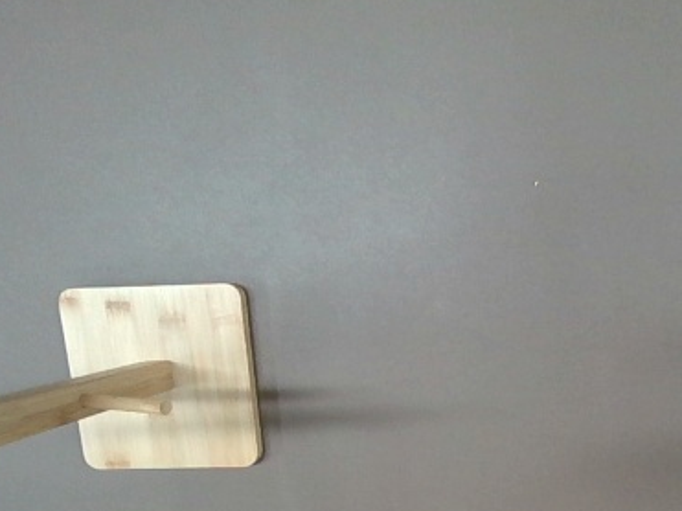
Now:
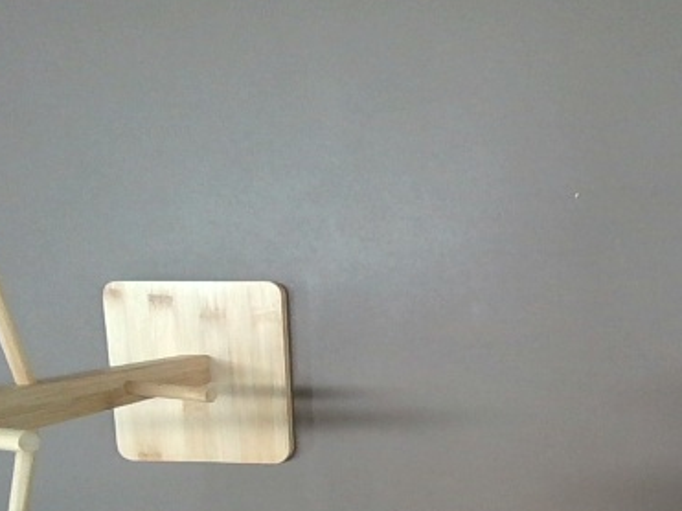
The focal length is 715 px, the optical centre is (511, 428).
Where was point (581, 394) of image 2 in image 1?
[550, 385]
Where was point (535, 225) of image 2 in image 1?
[496, 215]
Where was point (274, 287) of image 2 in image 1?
[233, 289]
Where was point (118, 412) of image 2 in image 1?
[82, 423]
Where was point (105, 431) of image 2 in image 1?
[70, 442]
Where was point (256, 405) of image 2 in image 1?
[221, 409]
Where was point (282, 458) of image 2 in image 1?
[251, 461]
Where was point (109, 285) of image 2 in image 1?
[64, 293]
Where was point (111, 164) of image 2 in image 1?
[58, 168]
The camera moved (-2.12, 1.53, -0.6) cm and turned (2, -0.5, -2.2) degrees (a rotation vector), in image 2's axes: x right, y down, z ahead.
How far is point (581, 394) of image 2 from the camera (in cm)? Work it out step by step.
Same point in image 1: (550, 385)
Lens distortion: small
With the camera's turn undone = (550, 385) rotated by (-2, 0.5, 2.2) degrees = (557, 412)
Disparity in x = 557 − 581 = -24 px
Pixels from centre = 557 − 511 = 46 px
Depth = (focal length × move right − pixels from centre × move ahead) / disparity = (715 × (-2.12) − 46 × (-0.6)) / (-24) = (-1515.8 − (-27.6)) / (-24) = -1488.2 / (-24) = 62.0 cm
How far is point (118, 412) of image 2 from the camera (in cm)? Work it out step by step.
Same point in image 1: (82, 423)
Lens distortion: small
With the camera's turn undone = (82, 423) rotated by (-2, 0.5, 2.2) degrees = (90, 432)
Disparity in x = 90 − 118 = -28 px
Pixels from centre = 90 − 511 = -421 px
Depth = (focal length × move right − pixels from centre × move ahead) / disparity = (715 × (-2.12) − (-421) × (-0.6)) / (-28) = (-1515.8 − 252.6) / (-28) = -1768.4 / (-28) = 63.2 cm
